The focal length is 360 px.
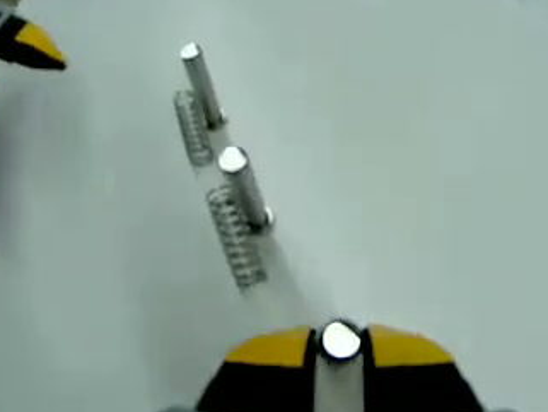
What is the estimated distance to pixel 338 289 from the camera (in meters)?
0.17

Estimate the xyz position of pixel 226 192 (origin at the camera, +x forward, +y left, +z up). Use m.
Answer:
(0.199, 0.027, 0.007)

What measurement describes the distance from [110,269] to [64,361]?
63mm

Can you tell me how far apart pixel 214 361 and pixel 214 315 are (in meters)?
0.02

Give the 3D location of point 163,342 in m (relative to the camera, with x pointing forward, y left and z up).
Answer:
(0.166, 0.057, -0.068)

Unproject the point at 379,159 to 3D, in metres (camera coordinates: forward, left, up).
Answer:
(0.196, -0.060, 0.026)

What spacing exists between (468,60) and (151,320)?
0.27m

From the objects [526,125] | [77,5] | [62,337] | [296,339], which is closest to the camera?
[296,339]

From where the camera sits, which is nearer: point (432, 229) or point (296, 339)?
point (296, 339)

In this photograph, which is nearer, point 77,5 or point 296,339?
point 296,339

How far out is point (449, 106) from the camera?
207 mm

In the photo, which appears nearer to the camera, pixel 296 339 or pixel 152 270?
pixel 296 339

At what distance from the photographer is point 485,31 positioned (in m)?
0.24

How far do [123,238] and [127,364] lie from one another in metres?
0.07

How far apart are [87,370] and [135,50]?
0.24 metres

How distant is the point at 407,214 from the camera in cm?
17.8

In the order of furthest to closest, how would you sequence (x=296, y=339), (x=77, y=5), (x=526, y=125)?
(x=77, y=5) > (x=526, y=125) > (x=296, y=339)

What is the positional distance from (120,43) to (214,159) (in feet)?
0.57

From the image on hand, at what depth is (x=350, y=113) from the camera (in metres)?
0.21

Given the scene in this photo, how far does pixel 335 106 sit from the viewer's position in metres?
0.22

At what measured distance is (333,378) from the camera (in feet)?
0.49

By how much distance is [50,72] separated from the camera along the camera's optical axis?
0.28 meters

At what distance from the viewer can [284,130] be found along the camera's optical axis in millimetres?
213
